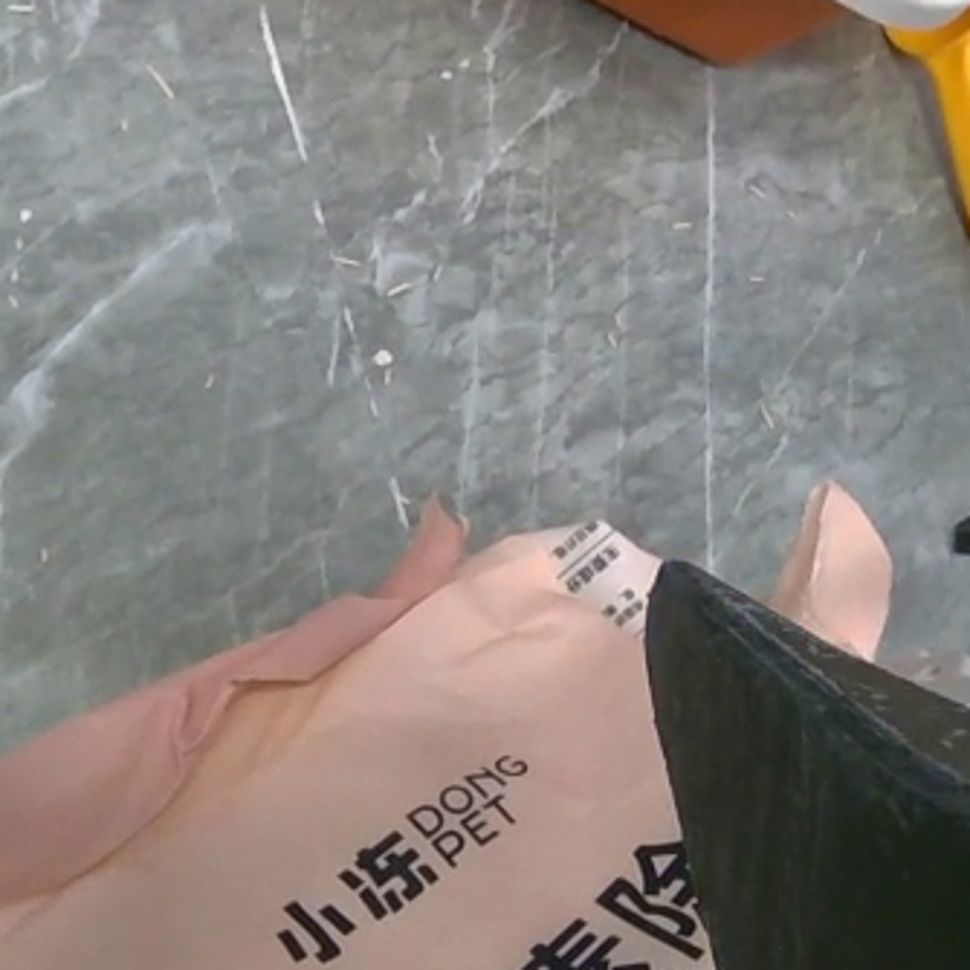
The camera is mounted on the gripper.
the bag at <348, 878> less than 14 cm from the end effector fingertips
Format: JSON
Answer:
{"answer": true}
